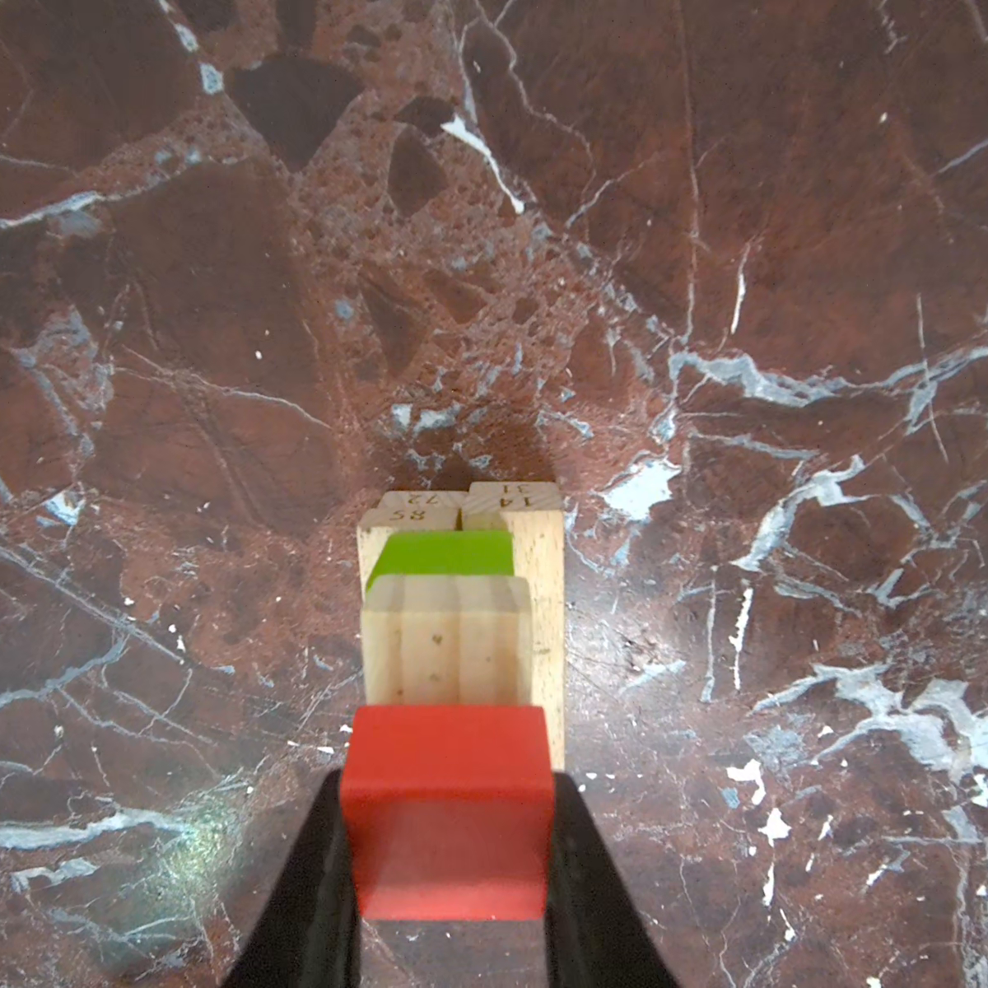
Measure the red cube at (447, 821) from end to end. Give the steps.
Actual size ~ 3.2 cm
Edges: (447, 706), (447, 919)
Size in the image = 919 - 706 = 213 px
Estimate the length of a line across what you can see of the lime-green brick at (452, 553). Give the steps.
Actual size ~ 2.9 cm
Edges: (377, 560), (512, 548)
Size in the image = sqrt((512 - 377)**2 + (560 - 548)**2) = 136 px
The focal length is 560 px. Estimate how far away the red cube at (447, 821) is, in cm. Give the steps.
Depth = focal length * actual size / size in the image = 560 * 3.2 / 213 = 8.4 cm
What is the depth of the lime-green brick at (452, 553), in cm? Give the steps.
Depth = focal length * actual size / size in the image = 560 * 2.9 / 136 = 11.9 cm
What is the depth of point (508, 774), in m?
0.080
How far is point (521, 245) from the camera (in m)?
0.144
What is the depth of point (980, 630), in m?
0.167
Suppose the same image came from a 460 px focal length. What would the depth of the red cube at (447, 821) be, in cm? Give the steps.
Depth = focal length * actual size / size in the image = 460 * 3.2 / 213 = 6.9 cm
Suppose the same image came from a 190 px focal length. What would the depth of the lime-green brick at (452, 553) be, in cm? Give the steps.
Depth = focal length * actual size / size in the image = 190 * 2.9 / 136 = 4.1 cm
